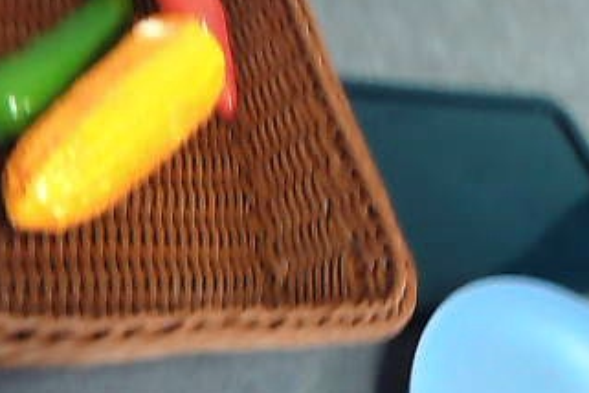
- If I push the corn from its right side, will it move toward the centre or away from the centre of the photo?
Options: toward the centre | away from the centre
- away from the centre
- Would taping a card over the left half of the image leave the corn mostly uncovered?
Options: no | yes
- no
